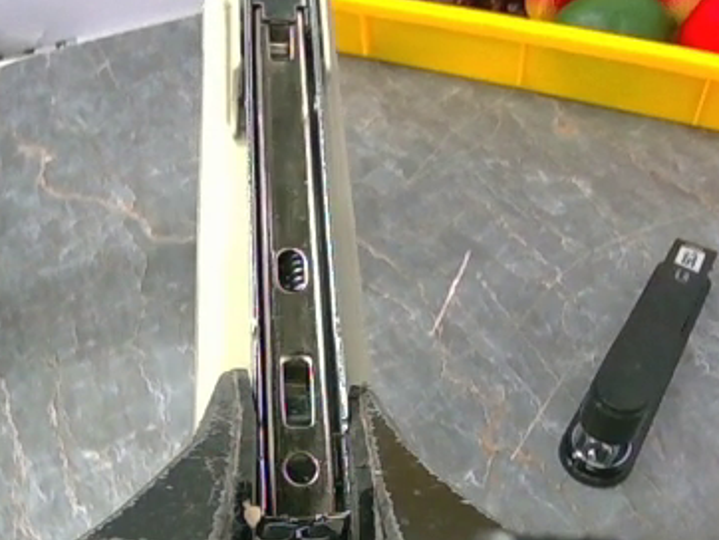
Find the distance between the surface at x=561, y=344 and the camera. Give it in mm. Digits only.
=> 449
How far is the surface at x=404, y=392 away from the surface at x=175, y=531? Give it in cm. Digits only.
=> 36.1
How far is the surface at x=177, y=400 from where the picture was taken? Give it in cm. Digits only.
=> 44.3
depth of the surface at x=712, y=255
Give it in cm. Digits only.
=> 44.1
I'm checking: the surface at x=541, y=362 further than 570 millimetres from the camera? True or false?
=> False.
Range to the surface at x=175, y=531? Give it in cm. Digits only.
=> 8.1
